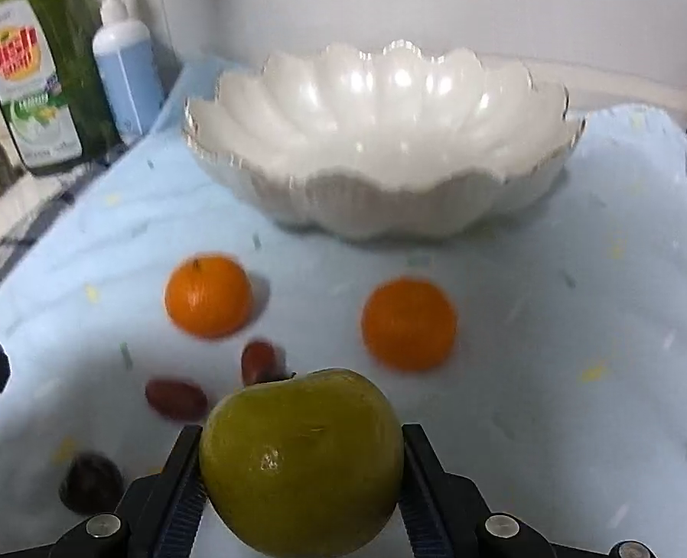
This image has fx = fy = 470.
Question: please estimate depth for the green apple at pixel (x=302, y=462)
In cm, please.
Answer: Looks like 9 cm.

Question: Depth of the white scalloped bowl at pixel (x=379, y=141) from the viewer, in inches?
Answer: The camera is 15 in from the white scalloped bowl at pixel (x=379, y=141).

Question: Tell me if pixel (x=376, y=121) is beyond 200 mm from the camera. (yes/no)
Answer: Yes.

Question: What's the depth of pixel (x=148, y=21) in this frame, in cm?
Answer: Around 42 cm.

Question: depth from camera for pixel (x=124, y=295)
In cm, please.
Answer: Approximately 26 cm.

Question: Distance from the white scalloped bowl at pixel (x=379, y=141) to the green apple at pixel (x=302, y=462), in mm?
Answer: Straight line: 340 mm.

